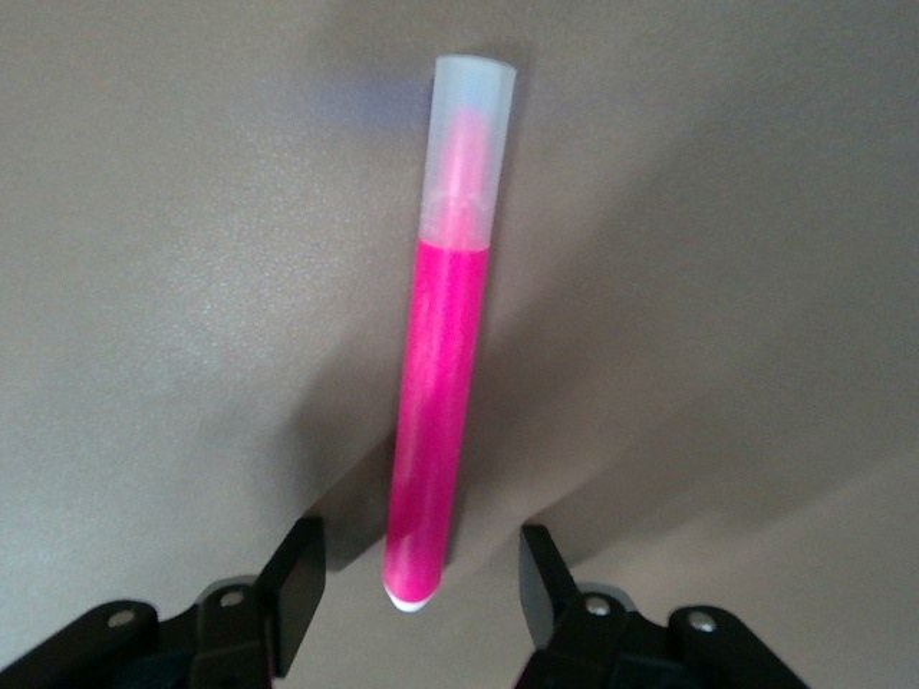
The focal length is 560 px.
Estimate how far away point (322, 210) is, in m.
0.123
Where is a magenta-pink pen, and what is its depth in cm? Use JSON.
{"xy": [474, 86], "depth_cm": 10.5}
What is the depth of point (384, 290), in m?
0.129
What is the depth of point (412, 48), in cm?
11.1
